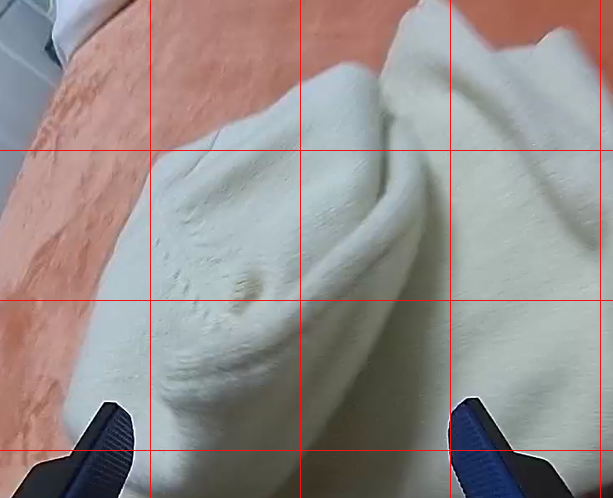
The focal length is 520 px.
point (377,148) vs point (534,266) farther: point (377,148)
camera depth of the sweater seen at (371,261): 7.2 in
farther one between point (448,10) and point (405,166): point (448,10)
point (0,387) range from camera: 18.6 in
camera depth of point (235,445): 6.9 in
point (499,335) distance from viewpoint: 7.1 in
